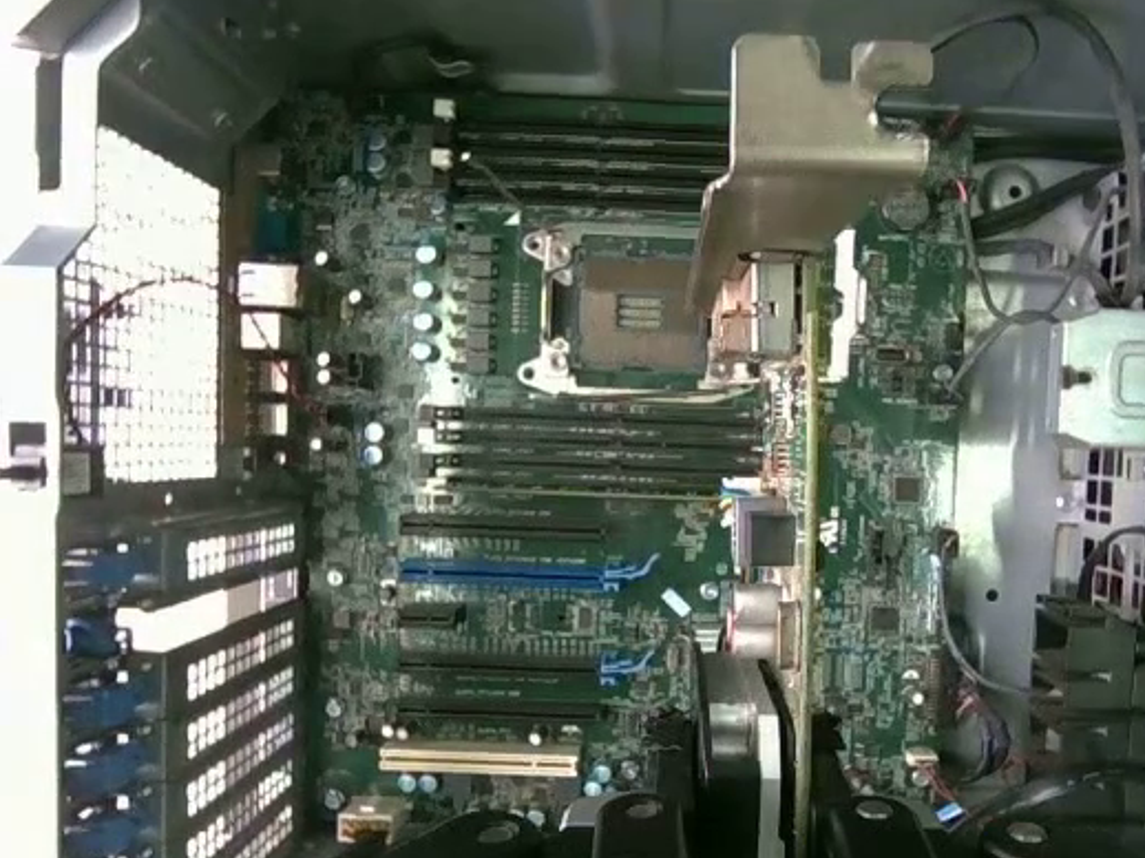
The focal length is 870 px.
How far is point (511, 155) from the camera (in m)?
0.371
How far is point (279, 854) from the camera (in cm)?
36.0
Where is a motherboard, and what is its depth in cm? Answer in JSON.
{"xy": [560, 467], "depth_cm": 37.7}
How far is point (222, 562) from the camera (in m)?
0.307
